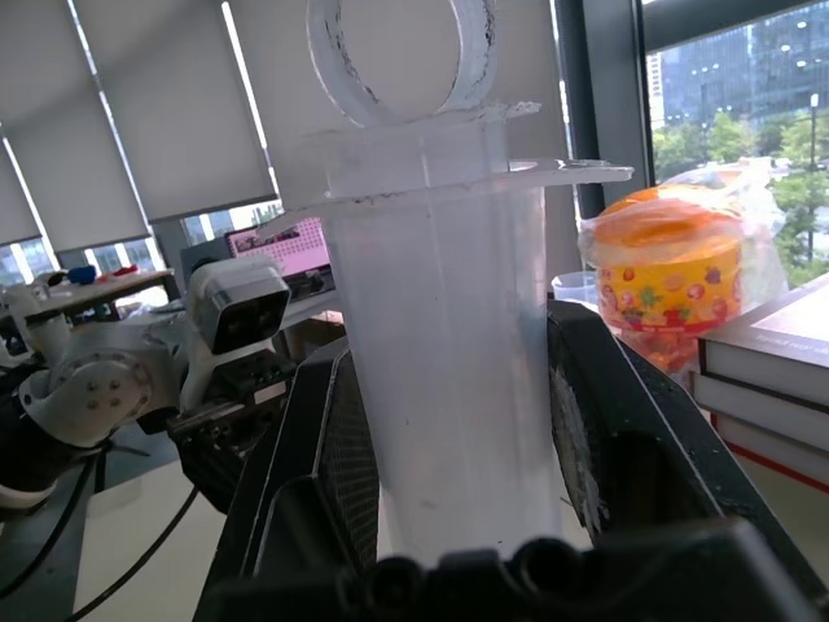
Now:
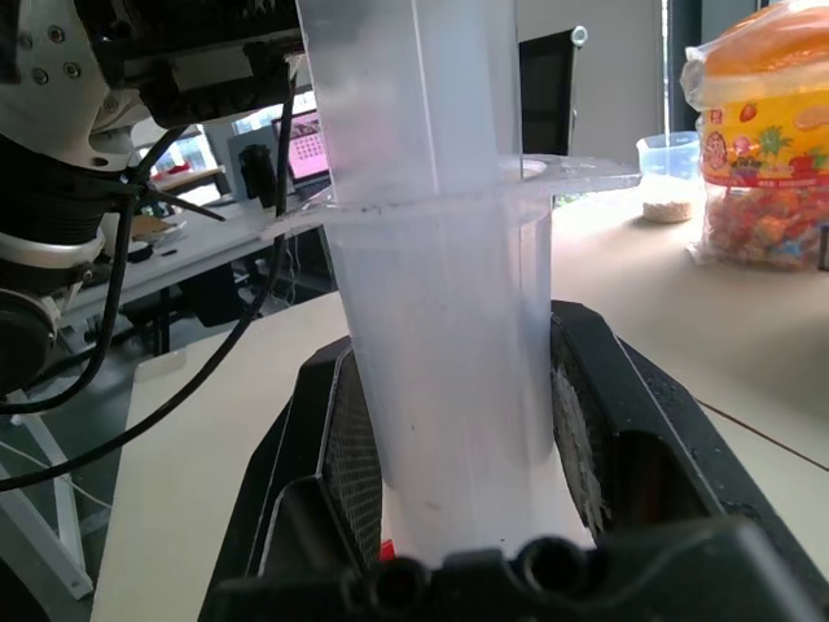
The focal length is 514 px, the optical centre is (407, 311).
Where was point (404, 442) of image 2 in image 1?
moved
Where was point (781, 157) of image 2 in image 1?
[656, 309]
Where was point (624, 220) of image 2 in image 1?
hidden
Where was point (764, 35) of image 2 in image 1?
[632, 222]
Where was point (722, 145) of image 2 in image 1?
[613, 296]
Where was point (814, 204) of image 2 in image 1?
[688, 343]
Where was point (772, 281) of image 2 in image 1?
hidden
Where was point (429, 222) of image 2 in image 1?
moved
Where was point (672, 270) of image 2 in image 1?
hidden
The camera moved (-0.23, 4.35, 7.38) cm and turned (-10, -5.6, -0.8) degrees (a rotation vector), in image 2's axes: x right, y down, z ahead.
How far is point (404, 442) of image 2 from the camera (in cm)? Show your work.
Same point in image 1: it moved, so can't triangulate
Depth by eye ≈ 8.6 cm
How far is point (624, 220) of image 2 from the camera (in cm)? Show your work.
Same point in image 1: hidden, so can't triangulate
Depth by eye ≈ 66.4 cm
